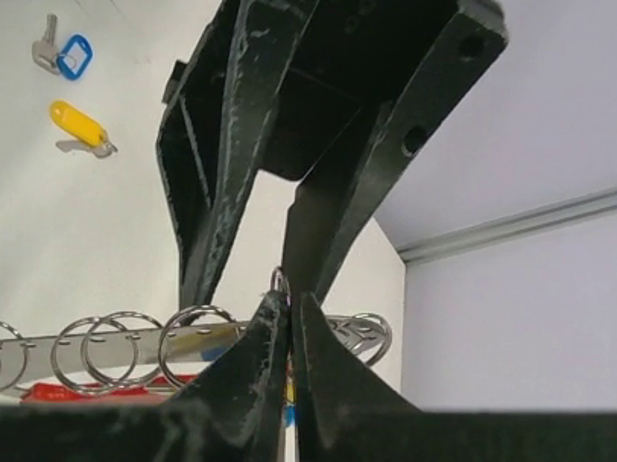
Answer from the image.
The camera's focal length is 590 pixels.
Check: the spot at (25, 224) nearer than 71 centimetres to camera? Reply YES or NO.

YES

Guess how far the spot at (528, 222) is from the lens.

97.3 centimetres

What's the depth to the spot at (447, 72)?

18.1 centimetres

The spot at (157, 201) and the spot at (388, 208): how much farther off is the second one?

51.3 centimetres

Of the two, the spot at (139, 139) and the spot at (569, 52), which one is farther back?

The spot at (569, 52)

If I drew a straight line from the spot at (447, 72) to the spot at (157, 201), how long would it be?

37.0 centimetres

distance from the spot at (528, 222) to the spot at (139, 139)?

68.9 centimetres

